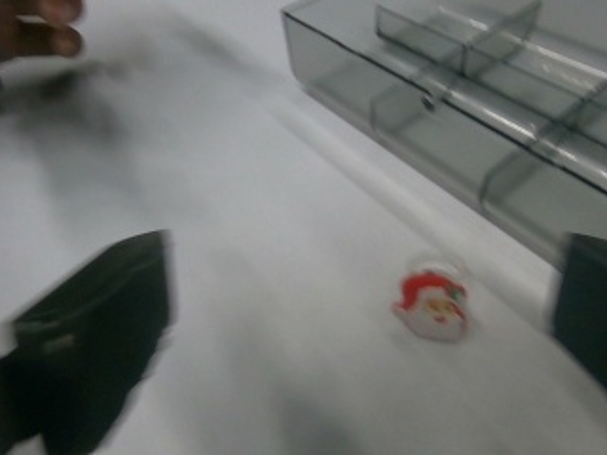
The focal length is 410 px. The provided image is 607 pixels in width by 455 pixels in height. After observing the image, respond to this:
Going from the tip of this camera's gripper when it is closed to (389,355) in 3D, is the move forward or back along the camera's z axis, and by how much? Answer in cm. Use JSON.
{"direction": "forward", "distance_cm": 2.2}

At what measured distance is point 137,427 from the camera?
0.430ft

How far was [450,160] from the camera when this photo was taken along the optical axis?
157mm

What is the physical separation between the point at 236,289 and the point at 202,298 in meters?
0.01

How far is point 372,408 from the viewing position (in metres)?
0.12

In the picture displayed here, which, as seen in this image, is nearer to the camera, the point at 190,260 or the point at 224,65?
the point at 190,260

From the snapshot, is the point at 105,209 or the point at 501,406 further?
the point at 105,209

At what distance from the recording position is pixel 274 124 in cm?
21.2

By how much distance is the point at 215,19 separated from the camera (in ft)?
0.94

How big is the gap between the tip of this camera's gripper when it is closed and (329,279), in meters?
0.04

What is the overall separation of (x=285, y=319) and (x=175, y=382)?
42 millimetres

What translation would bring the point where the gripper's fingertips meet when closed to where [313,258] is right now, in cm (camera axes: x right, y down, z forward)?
(-0.9, 0.6, 4.9)

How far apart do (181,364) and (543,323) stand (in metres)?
0.12

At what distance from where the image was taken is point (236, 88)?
235mm

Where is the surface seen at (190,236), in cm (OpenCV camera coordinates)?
(-4.7, 0.4, 17.5)

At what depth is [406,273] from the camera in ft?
0.50

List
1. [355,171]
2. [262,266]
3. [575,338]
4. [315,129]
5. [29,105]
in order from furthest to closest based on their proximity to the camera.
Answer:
[29,105] → [315,129] → [355,171] → [262,266] → [575,338]

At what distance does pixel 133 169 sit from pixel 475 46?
176 millimetres

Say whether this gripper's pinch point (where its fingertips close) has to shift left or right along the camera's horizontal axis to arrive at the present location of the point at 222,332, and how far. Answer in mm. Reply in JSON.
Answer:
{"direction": "left", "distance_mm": 41}

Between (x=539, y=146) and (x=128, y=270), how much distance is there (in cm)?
17.4

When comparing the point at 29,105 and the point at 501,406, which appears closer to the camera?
the point at 501,406

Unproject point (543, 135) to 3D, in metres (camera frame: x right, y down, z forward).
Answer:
(0.102, -0.039, 0.170)

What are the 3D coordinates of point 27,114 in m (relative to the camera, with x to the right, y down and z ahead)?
(-0.160, -0.066, 0.243)

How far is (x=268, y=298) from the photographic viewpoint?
0.500 ft

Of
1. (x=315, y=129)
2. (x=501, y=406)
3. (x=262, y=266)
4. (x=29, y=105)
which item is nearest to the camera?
(x=501, y=406)

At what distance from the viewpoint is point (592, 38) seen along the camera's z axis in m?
0.20

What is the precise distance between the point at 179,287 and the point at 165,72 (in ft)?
0.51
